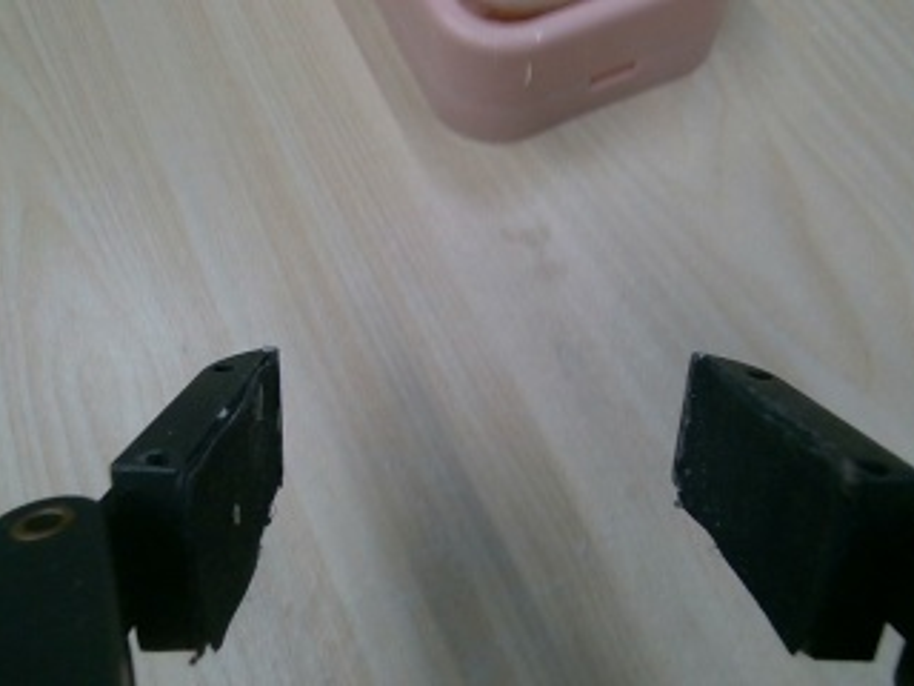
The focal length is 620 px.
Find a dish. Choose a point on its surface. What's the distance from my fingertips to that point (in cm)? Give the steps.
Where the fingertips would meet: at (467, 378), depth ≈ 11.2 cm
Dish: at (558, 72), depth ≈ 15.5 cm
Ahead = object depth - fingertip depth = 15.5 - 11.2 = 4.3 cm
Right of the fingertips ≈ 2.6 cm
Down from the fingertips ≈ -7.4 cm
Distance = √(ahead² + right² + down²) = √(4.3² + 2.6² + (-7.4)²) = 8.9 cm
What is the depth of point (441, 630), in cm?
13.5
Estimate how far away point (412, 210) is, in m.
0.166
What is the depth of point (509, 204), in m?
0.165
